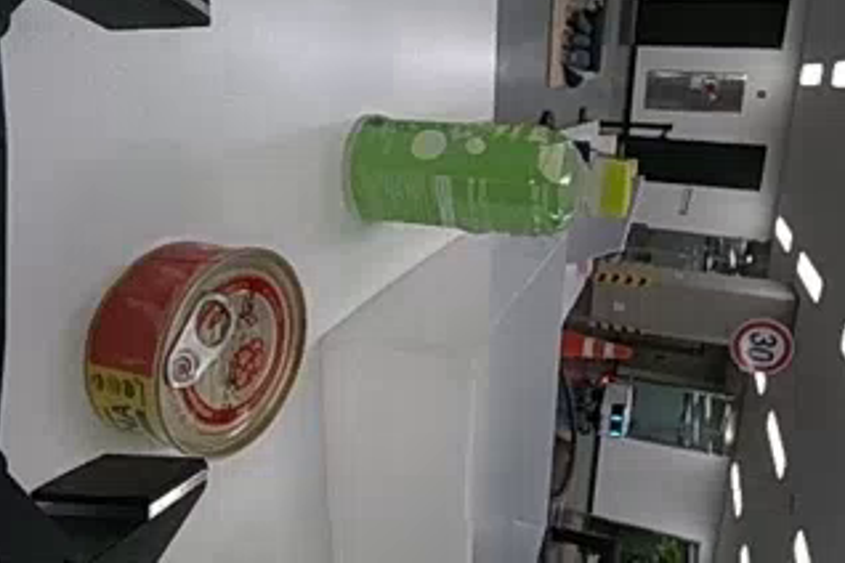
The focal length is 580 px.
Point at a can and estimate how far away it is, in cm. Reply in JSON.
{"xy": [197, 327], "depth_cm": 19.6}
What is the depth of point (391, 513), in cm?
33.8
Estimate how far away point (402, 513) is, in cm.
33.4
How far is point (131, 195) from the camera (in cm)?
20.7
